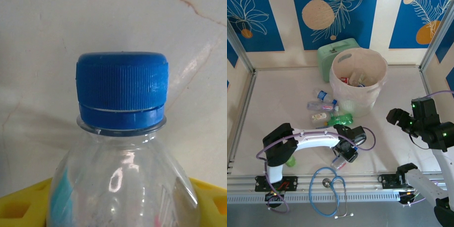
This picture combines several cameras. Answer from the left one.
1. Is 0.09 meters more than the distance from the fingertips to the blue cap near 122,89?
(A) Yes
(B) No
A
